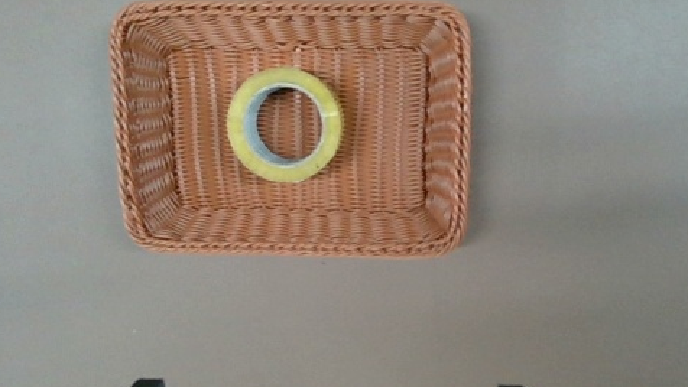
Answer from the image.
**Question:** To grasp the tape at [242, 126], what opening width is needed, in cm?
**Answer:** The width across the tape at [242, 126] works out to 11.5 cm.

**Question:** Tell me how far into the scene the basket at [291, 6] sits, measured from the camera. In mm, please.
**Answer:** From the viewpoint of this photo, the basket at [291, 6] is 529 mm away.

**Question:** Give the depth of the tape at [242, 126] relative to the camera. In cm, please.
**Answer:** The z-distance from the camera to the tape at [242, 126] is 56.1 cm.

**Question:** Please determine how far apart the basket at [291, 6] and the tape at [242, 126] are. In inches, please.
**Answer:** The distance of the basket at [291, 6] from the tape at [242, 126] is about 4.9 in.

